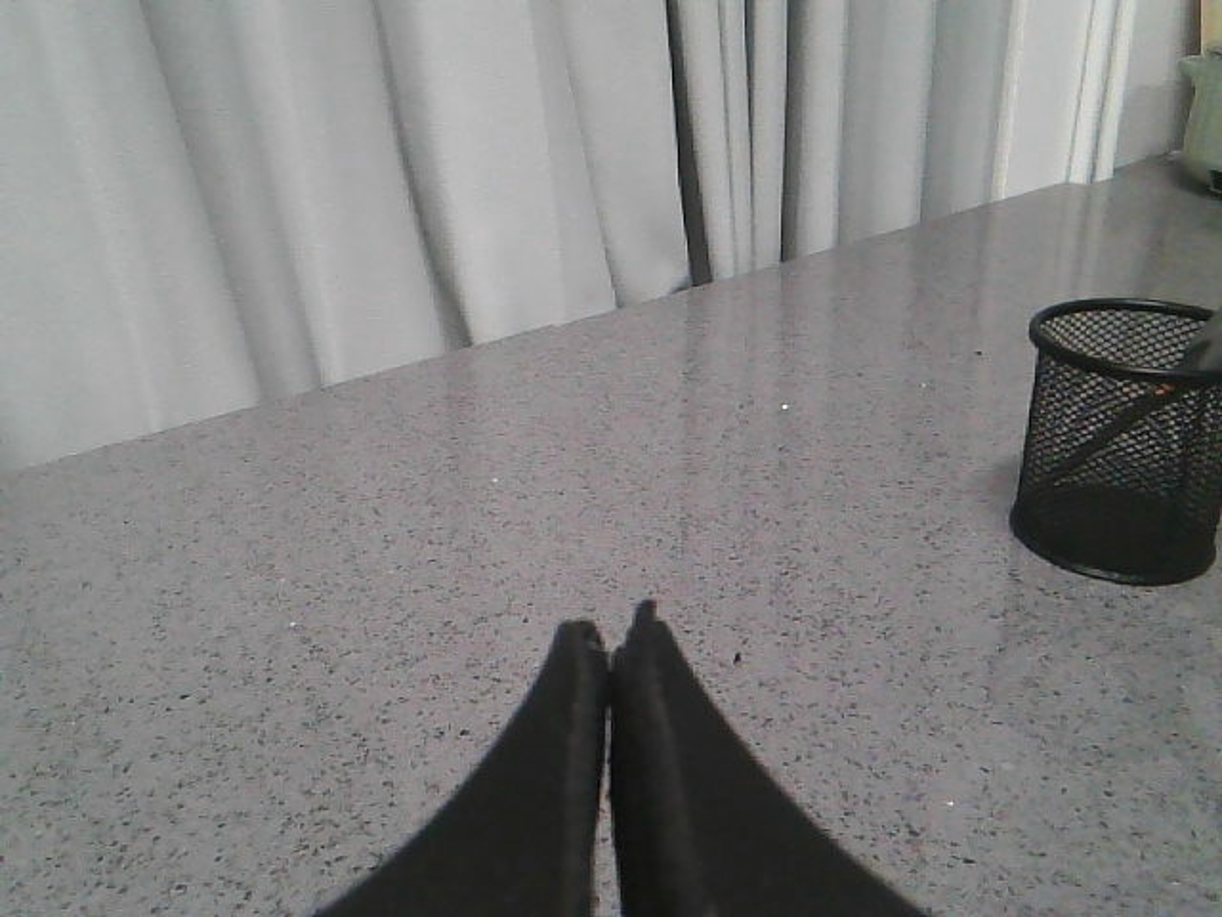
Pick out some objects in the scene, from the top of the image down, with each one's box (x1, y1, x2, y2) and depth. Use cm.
1. white curtain: [0, 0, 1132, 468], 57.6 cm
2. black mesh cup: [1010, 300, 1222, 585], 37.9 cm

